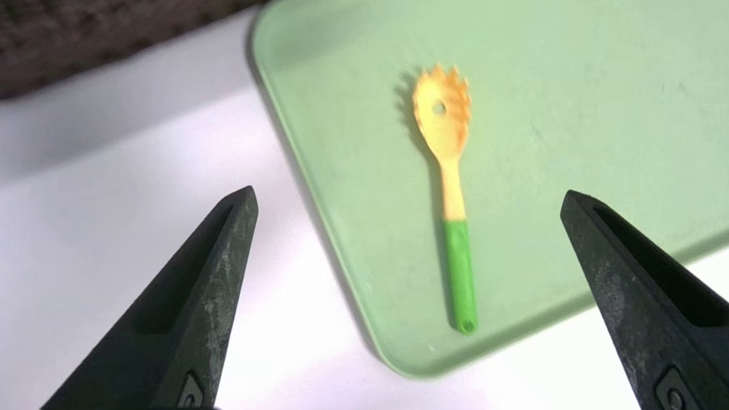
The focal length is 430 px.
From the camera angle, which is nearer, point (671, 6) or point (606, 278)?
point (606, 278)

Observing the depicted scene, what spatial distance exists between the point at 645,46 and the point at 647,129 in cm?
5.9

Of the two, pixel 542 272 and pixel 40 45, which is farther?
pixel 542 272

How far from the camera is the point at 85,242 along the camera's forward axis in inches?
11.13

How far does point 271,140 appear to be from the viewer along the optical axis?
0.29 meters

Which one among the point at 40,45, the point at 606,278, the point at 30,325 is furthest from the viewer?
the point at 30,325

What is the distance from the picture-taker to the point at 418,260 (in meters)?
0.29

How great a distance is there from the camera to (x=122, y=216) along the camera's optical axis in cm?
28.4

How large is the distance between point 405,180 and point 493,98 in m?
0.08

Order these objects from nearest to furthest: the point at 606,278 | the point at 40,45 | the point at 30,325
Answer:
the point at 606,278 < the point at 40,45 < the point at 30,325

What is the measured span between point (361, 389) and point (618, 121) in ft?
0.84

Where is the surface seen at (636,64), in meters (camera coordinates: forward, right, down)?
(0.296, 0.192, -0.099)

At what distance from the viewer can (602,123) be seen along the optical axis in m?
0.29

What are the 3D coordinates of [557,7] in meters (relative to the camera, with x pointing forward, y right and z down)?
(0.296, 0.135, -0.138)

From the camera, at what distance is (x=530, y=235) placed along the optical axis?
0.948 feet

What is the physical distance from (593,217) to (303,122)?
8.41 inches

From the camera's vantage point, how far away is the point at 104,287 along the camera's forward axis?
11.10 inches

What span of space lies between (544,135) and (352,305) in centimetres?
17.6

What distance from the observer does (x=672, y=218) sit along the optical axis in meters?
0.29

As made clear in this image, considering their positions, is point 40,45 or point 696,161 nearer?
point 40,45

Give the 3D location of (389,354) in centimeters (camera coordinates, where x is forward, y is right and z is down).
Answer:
(28.3, 1.7, 10.0)

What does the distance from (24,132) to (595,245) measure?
1.111ft

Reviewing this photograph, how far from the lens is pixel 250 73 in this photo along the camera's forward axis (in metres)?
0.29
